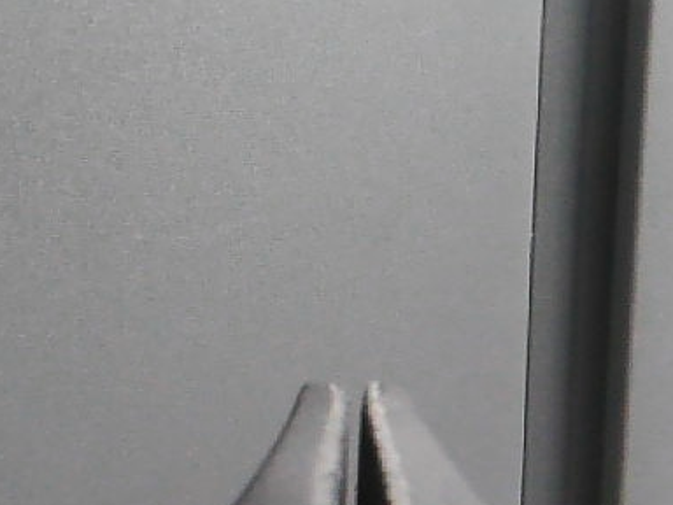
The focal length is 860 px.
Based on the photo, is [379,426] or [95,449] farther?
[95,449]

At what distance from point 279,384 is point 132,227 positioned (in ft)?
0.301

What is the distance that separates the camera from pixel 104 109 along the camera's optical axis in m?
0.295

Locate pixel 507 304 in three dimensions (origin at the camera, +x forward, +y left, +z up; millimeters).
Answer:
(423, -84, -25)

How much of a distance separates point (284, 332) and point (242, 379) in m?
0.025

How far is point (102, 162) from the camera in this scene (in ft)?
0.981

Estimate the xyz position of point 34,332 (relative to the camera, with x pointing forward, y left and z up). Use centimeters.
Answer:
(30.1, 10.3, -2.7)

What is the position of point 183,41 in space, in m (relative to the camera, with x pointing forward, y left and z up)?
(0.304, 0.054, 0.075)

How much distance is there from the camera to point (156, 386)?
0.329 meters

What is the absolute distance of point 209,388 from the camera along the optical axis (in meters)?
0.340

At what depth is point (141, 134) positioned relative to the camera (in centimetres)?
30.4

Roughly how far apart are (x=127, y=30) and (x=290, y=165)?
0.080 m

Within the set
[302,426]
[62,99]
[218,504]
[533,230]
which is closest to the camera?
[302,426]

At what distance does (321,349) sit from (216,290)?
58mm

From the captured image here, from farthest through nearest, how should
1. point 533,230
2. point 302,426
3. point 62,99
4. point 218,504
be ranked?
point 533,230 > point 218,504 > point 62,99 > point 302,426

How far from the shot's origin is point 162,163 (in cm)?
31.0

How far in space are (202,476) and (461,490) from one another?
275mm

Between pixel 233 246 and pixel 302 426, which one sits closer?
pixel 302 426

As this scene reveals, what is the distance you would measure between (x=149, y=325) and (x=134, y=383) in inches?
0.87

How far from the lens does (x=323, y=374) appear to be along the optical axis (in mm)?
351

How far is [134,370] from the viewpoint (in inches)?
12.71

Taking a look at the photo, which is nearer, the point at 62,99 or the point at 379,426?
the point at 379,426

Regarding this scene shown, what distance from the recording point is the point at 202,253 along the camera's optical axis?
12.81 inches
